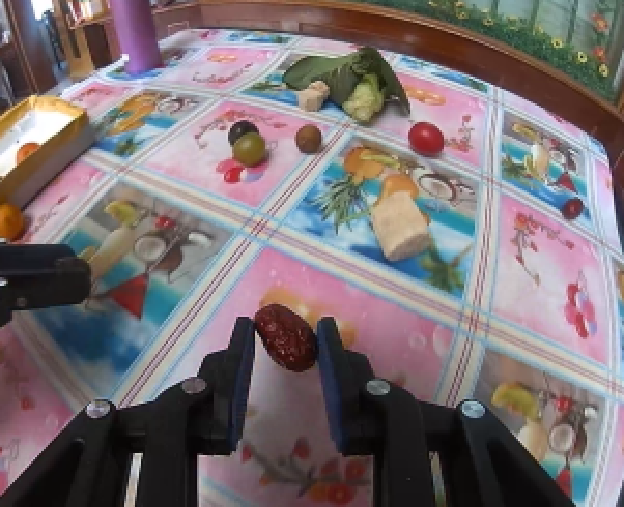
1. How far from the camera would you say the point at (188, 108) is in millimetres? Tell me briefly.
Close to 298 millimeters.
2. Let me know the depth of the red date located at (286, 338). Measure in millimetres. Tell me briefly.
116 millimeters from the camera.
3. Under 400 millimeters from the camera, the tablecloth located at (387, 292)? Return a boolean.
true
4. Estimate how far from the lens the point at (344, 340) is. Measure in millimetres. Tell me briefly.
Depth: 160 millimeters.
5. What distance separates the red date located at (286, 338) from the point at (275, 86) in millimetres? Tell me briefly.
About 317 millimeters, straight-line.
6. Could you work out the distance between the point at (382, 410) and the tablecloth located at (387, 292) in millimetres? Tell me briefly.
About 109 millimeters apart.
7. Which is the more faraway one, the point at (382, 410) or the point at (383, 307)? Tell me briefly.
Probably the point at (383, 307).
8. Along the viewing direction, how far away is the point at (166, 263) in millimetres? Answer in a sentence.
It's roughly 181 millimeters from the lens.
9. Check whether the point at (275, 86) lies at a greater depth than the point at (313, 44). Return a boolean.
false
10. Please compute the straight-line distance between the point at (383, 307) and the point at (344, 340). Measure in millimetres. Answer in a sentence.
I get 30 millimeters.
